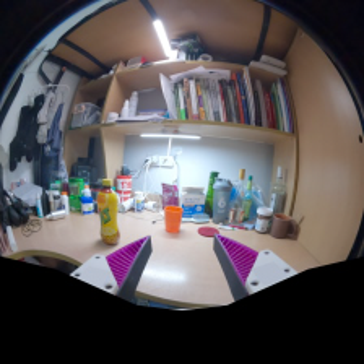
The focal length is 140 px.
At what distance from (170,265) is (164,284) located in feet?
0.26

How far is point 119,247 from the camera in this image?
0.38 metres

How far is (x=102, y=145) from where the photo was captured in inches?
27.15

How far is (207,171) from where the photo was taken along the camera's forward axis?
97.0 centimetres

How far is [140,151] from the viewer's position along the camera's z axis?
1.00 meters

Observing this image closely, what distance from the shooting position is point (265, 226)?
0.53m

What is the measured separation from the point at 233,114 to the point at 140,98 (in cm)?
71.7

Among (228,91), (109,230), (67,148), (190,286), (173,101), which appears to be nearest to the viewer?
(190,286)

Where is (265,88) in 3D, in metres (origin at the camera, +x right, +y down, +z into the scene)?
(0.510, -0.570, 0.612)

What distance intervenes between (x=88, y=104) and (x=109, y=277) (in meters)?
0.93

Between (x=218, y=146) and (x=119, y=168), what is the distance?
691mm

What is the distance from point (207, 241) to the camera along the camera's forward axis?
48.6cm

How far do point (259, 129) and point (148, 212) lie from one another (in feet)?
2.33

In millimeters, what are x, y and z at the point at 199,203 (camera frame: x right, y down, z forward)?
(84, 119, 735)

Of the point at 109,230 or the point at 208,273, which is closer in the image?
the point at 208,273

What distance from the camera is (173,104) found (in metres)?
0.63

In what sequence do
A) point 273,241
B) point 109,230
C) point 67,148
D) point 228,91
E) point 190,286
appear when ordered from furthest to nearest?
point 67,148 > point 228,91 > point 273,241 > point 109,230 > point 190,286

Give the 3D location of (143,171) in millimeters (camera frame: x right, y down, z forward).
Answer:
(-284, -71, 1005)

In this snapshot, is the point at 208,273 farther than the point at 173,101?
No

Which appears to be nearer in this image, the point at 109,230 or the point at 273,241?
the point at 109,230

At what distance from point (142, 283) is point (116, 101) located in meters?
0.90

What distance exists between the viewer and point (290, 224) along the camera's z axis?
1.686 feet

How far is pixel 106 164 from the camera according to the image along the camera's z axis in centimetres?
73.7
